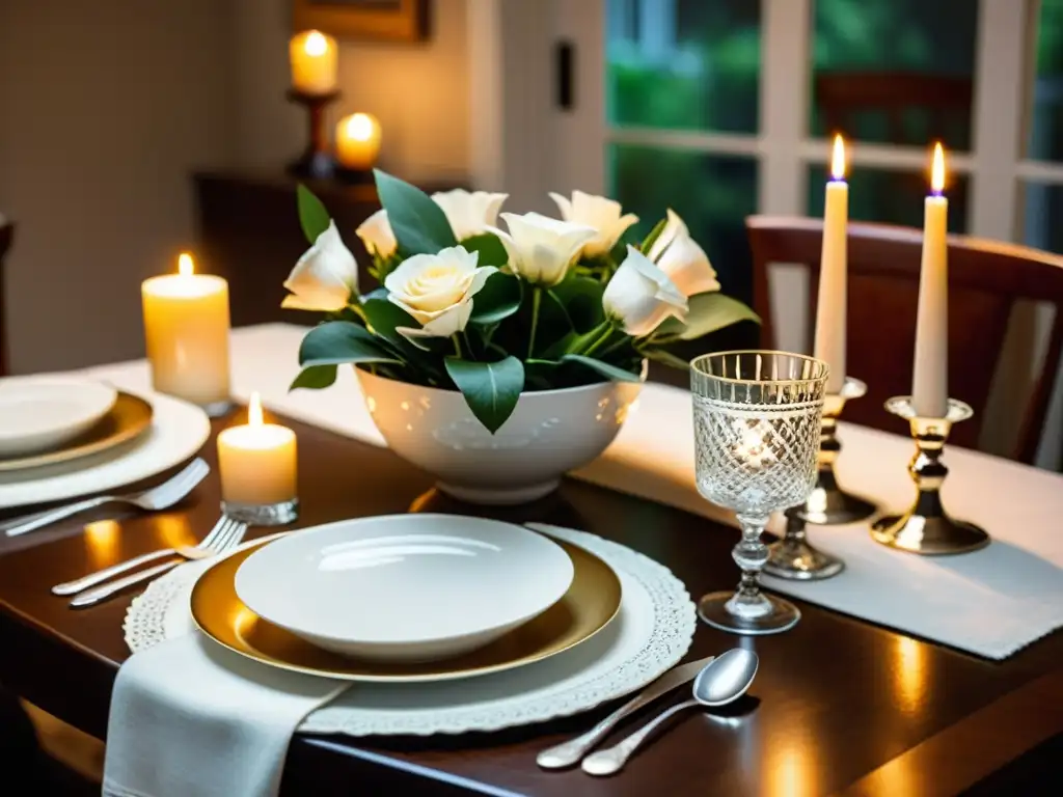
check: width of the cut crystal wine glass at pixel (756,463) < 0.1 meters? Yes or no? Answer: yes
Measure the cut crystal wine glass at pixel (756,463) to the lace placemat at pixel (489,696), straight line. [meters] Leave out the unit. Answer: 0.25
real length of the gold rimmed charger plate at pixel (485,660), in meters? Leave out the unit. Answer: 0.27
